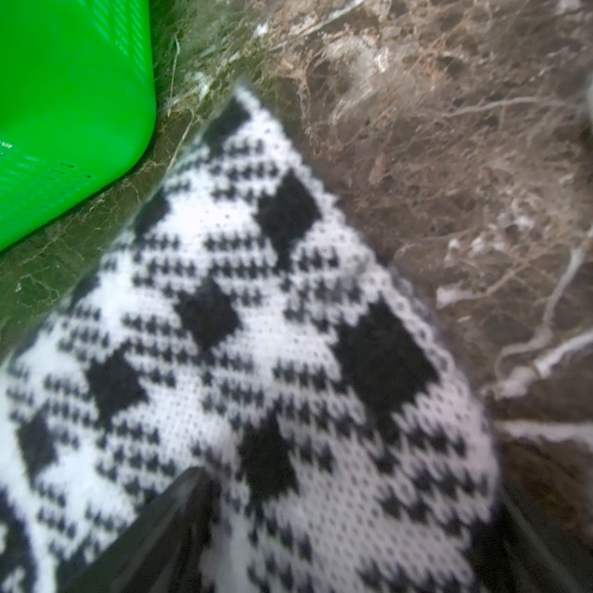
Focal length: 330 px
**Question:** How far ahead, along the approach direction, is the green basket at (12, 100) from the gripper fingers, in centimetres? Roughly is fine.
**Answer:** 9 cm or so.

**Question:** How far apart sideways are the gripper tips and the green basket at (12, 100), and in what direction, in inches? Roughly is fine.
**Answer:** About 5 in left.

